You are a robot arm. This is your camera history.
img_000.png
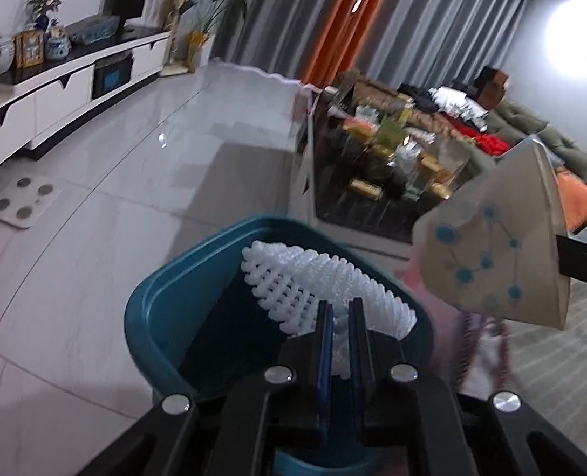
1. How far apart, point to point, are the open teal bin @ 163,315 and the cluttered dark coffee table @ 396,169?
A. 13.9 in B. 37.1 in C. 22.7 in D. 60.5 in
B
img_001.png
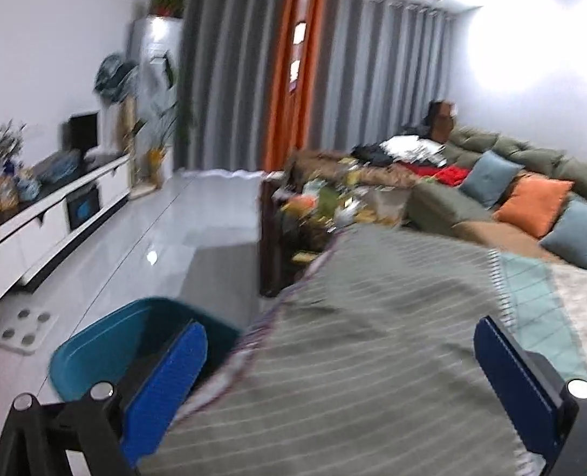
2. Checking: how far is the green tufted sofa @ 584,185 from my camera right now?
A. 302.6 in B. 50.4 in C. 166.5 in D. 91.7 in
B
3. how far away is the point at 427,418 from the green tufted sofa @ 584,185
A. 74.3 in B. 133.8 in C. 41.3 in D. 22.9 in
A
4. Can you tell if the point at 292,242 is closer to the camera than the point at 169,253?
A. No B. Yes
B
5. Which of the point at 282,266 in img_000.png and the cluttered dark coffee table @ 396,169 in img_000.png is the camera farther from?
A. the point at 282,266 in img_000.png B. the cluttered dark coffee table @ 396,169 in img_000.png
B
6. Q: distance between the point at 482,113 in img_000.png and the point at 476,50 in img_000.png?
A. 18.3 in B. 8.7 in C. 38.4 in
C
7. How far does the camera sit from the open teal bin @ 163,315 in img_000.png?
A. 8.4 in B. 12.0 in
A
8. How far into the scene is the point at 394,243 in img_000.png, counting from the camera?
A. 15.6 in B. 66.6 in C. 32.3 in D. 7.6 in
C
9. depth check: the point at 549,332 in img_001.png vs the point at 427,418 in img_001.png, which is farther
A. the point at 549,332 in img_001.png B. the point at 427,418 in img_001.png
A
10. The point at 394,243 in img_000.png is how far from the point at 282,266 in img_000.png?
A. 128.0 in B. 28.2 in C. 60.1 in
B
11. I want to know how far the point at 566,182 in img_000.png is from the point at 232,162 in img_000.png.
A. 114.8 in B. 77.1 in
B
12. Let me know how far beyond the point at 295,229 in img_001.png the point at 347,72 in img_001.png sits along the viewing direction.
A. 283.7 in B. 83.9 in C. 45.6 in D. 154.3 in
B
